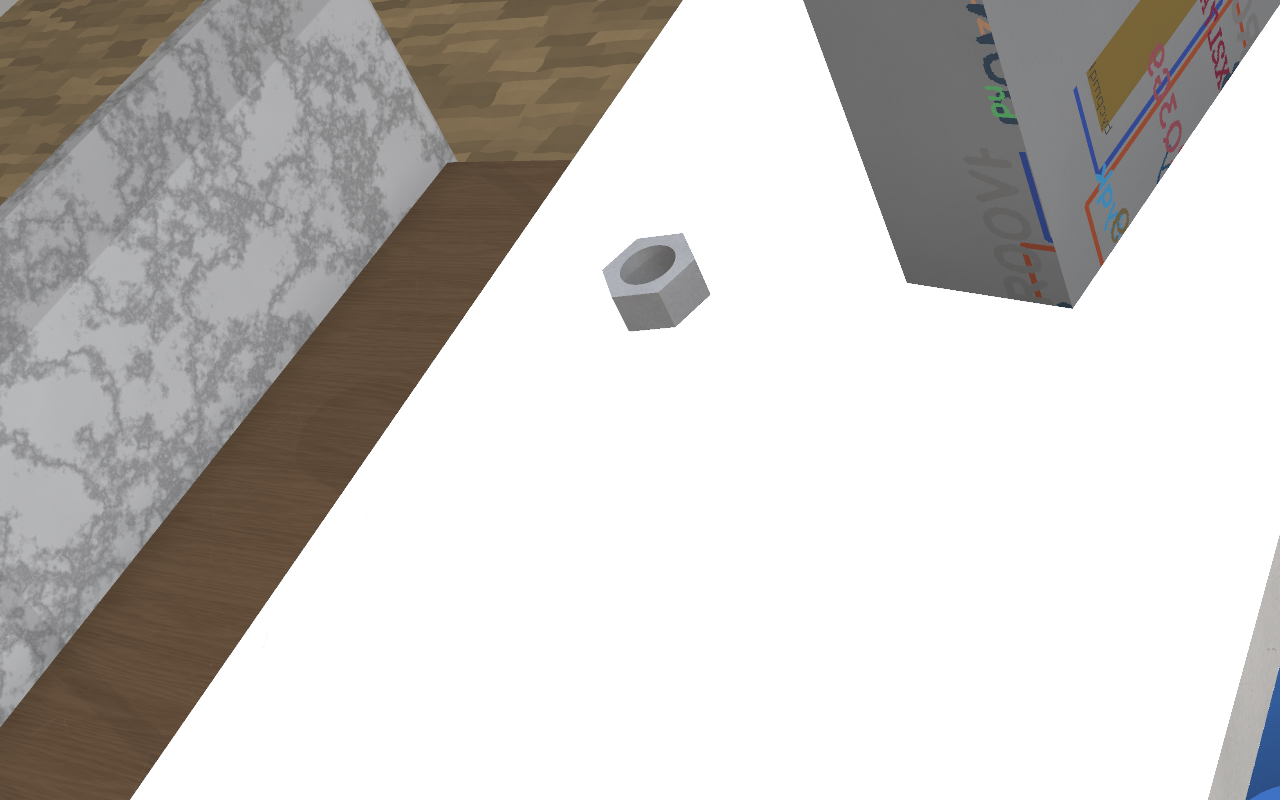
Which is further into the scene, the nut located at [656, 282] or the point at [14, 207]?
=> the point at [14, 207]
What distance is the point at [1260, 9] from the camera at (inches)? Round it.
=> 14 inches
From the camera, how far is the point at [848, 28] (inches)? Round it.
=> 12 inches
